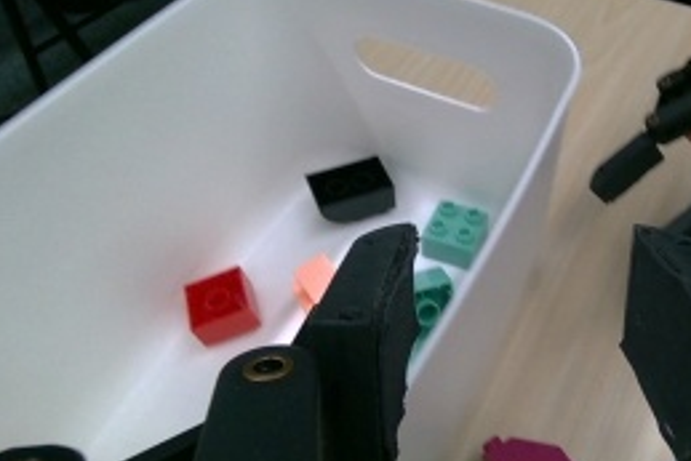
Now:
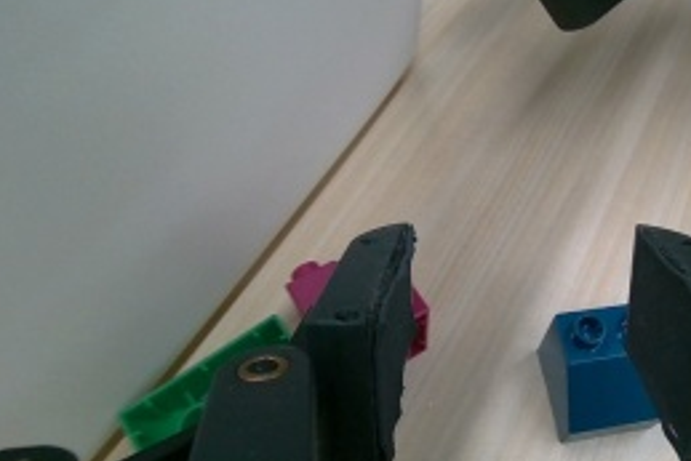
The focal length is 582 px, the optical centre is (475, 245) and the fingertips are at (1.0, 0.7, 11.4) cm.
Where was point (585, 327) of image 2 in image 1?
out of view
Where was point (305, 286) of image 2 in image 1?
[495, 456]
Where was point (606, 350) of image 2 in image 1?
out of view
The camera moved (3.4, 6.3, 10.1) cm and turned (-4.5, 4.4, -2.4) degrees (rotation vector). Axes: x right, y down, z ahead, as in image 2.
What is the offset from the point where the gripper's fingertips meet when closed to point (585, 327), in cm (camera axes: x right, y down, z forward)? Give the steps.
In image 1: out of view, so can't triangulate
Depth by eye ~ 16.9 cm
Right of the camera = (x - centre x) * depth / focal length = (585 - 475) * 16.9 / 582 = 3.2 cm
Down from the camera = (y - centre y) * depth / focal length = (327 - 245) * 16.9 / 582 = 2.4 cm
From the fingertips = (right, down, depth) - fingertips = (3.2, 2.4, 16.9) - (1.0, 0.7, 11.4) = (2.2, 1.7, 5.5) cm
Would closing now pinch that exact spot? no
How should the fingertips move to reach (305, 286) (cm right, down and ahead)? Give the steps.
In image 1: (495, 456)
Lens distortion: small
With the camera's turn undone = (495, 456) rotated by (4.5, -4.4, 2.4) degrees = (443, 405)
Shift in x = 443 - 305 = 138 px
Pixels from centre = 443 - 475 = -32 px
Depth = (focal length * move right - pixels from centre * move ahead) / shift = (582 * 3.4 - (-32) * 10.1) / 138 = (1978.8 - (-323.2)) / 138 = 2302 / 138 = 16.7 cm
Right of the camera = (x - centre x) * depth / focal length = (305 - 475) * 16.7 / 582 = -4.9 cm
Down from the camera = (y - centre y) * depth / focal length = (286 - 245) * 16.7 / 582 = 1.2 cm
From the fingertips = (right, down, depth) - fingertips = (-4.9, 1.2, 16.7) - (1.0, 0.7, 11.4) = (-5.9, 0.5, 5.3) cm
Would closing now pinch that exact spot? no
